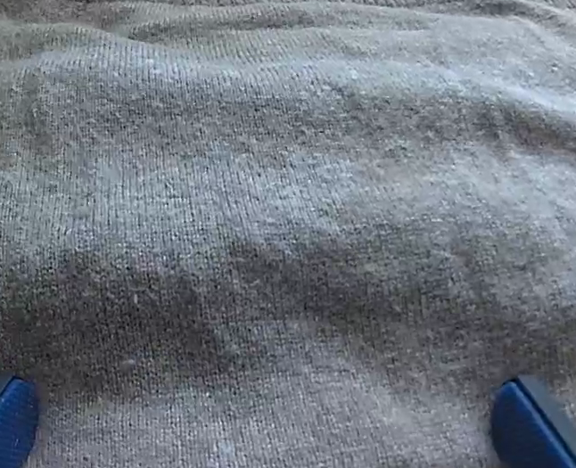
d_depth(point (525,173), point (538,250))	2.2 cm
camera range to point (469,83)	16.6 cm
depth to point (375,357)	11.8 cm
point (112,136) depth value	13.8 cm
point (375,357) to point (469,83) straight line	9.8 cm
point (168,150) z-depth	13.8 cm
